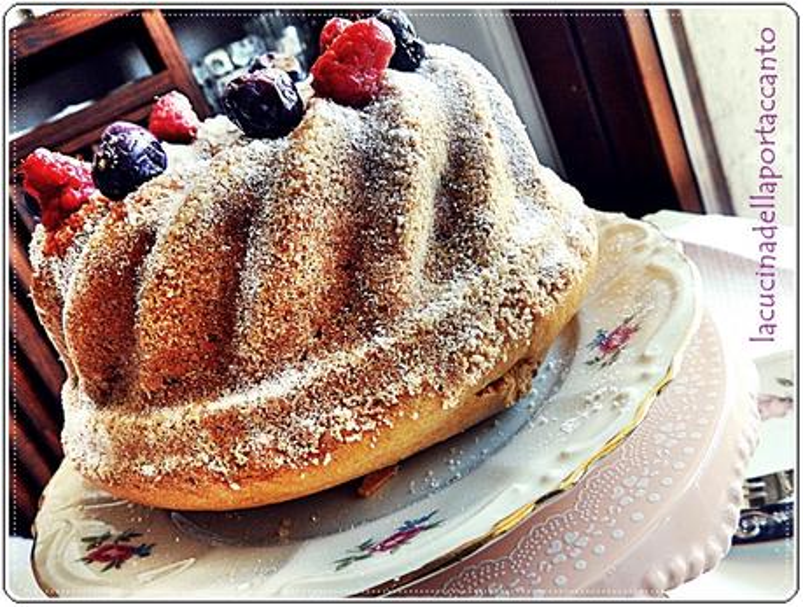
How far away does the blueberry at x=263, y=104 sit from the point where this was shot? (Unit: inches) No need to be exact. 20 inches
From where this photo was taken, how far away is the spot at pixel x=786, y=487? (Unit: inches) No need to be exact. 22 inches
What's the depth of the bundt cake in this frame? (Unit: inches) No need to be exact. 20 inches
Let me know whether the spot at pixel x=436, y=111 is farther from the camera than 8.5 inches. Yes
Checking: how far is the raspberry at x=354, y=63 from my camera right now? (Unit: inches) No need to be exact. 21 inches
